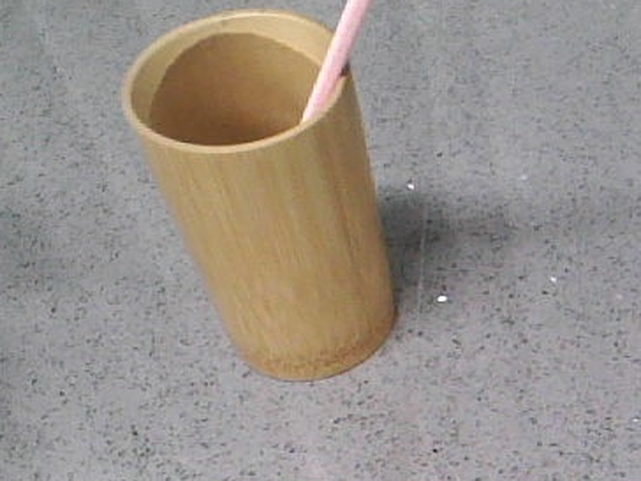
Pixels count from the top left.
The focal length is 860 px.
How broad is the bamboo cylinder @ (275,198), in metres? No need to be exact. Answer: 0.07 metres
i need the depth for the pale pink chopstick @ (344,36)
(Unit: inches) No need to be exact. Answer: 11 inches
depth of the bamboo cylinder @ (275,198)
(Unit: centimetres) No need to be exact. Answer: 30 centimetres
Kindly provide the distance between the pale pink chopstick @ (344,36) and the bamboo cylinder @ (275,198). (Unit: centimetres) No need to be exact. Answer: 6 centimetres
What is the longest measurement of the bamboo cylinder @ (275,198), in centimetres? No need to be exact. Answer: 15 centimetres
